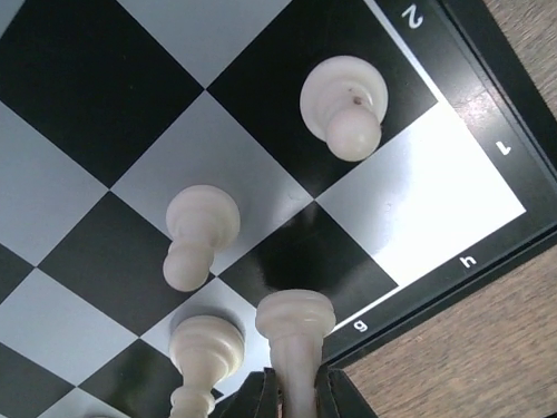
Camera-to-pixel column 409, row 227 range? about 97 millimeters
Camera-to-pixel column 323, row 96 range? about 77 millimeters
Camera-to-pixel column 341, row 215 range? about 96 millimeters
Camera-to-pixel column 496, row 239 range? about 97 millimeters
Camera-to-pixel column 12, row 77 range? about 86 millimeters
Camera-to-pixel column 115, row 62 range? about 84 millimeters
I need to know if pixel column 469, row 285 is closer than 190 millimeters to the camera. yep
